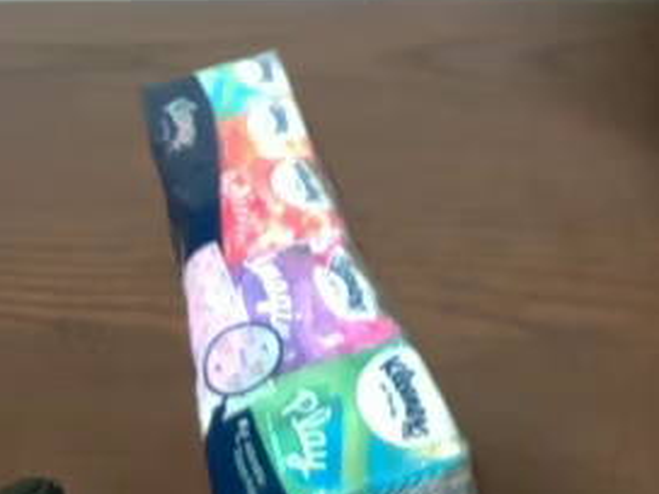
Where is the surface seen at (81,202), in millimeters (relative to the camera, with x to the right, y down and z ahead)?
(-127, -23, 435)

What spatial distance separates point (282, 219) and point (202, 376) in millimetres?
71

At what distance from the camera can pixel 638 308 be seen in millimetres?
329

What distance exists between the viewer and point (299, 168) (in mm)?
325

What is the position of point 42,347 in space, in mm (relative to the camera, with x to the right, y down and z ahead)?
(-120, 43, 355)

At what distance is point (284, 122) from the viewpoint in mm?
356

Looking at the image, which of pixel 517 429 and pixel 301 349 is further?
pixel 517 429

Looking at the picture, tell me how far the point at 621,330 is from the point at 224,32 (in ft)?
1.229

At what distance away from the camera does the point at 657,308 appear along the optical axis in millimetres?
328

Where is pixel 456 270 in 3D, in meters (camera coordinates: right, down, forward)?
(0.060, 0.011, 0.362)

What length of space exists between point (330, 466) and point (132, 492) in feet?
0.326

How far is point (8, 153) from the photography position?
18.85 inches

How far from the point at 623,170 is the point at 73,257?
283mm

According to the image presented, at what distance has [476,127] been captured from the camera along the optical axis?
17.87 inches

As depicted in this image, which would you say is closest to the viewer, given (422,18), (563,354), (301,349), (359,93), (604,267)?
(301,349)

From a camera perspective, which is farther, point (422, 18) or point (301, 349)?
point (422, 18)

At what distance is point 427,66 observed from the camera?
51.4 cm

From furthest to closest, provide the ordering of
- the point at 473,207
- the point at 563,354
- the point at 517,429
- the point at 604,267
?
the point at 473,207
the point at 604,267
the point at 563,354
the point at 517,429

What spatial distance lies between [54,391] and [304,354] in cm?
13.1

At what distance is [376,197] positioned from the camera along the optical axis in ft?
1.351

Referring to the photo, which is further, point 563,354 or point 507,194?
point 507,194

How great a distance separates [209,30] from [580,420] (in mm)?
409

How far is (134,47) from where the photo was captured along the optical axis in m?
0.572
